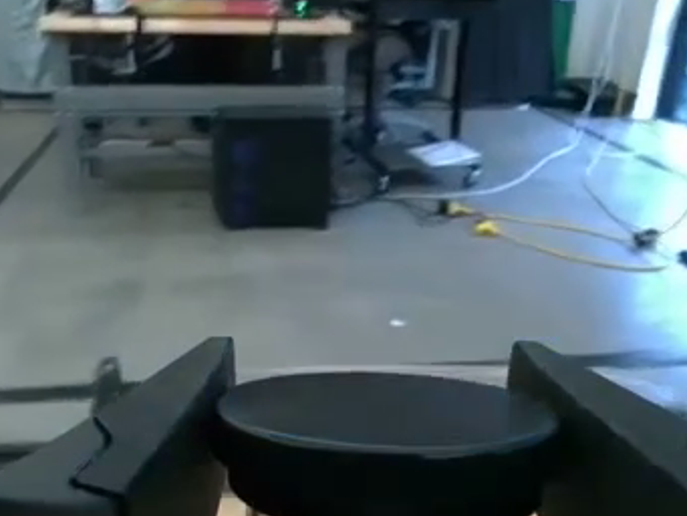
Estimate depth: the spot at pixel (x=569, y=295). The spot at pixel (x=569, y=295) sits about 2.39 meters away.
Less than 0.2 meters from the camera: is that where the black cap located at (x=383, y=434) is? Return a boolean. True
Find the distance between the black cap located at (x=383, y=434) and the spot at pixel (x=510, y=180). Around 3.59 meters.
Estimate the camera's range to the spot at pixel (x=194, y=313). 2.09 meters, roughly.
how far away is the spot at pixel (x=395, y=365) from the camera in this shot It's about 1.91 meters away.
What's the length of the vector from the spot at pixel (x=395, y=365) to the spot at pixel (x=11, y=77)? My estimate is 3.95 meters.
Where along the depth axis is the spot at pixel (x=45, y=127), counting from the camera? About 4.05 meters.
